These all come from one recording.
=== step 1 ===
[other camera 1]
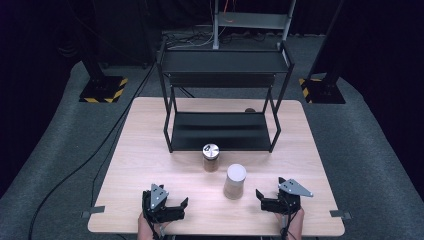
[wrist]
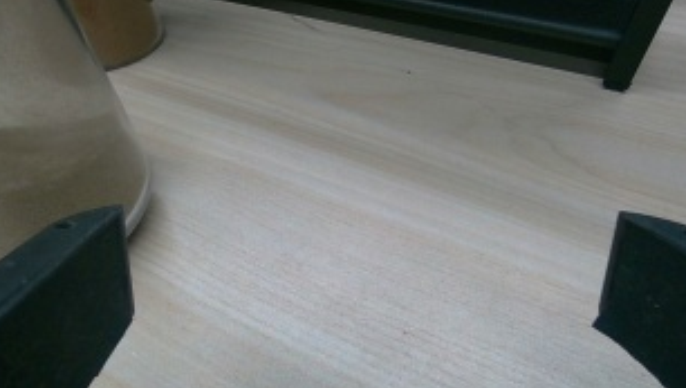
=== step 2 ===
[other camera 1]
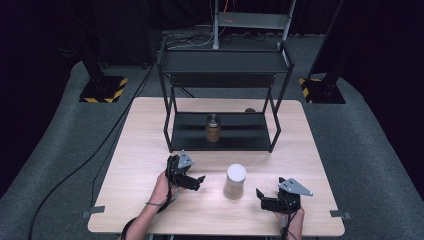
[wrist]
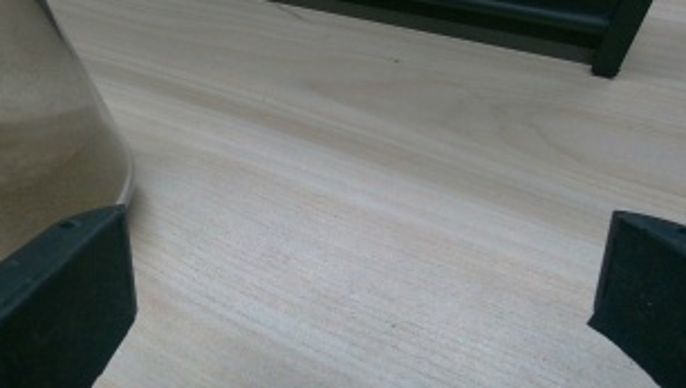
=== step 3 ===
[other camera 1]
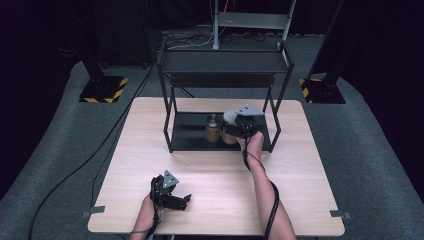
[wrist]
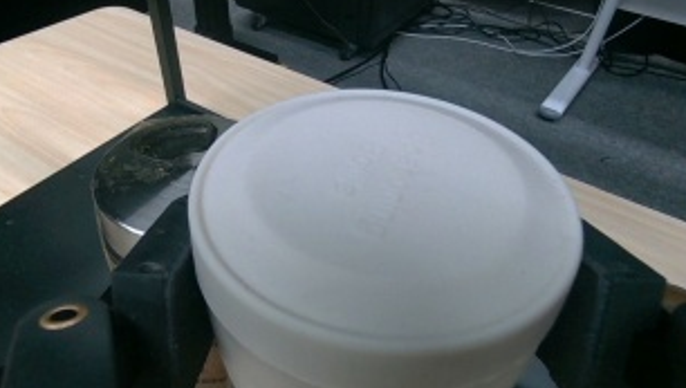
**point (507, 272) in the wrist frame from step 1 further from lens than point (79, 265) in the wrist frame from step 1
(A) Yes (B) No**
A

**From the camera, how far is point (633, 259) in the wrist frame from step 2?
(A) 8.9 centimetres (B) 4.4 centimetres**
A

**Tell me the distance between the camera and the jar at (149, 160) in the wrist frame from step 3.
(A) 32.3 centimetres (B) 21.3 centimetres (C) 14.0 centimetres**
C

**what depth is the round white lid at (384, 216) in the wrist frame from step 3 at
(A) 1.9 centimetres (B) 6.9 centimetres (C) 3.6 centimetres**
B

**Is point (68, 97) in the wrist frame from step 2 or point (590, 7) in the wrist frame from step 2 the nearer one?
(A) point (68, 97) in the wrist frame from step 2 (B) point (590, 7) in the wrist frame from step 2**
A

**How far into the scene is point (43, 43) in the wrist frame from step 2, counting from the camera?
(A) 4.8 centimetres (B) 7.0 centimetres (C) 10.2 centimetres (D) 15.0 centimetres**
D

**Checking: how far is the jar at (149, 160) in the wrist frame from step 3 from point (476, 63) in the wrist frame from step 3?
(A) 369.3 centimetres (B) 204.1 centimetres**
B

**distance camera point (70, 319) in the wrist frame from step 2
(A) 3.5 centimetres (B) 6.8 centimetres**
B

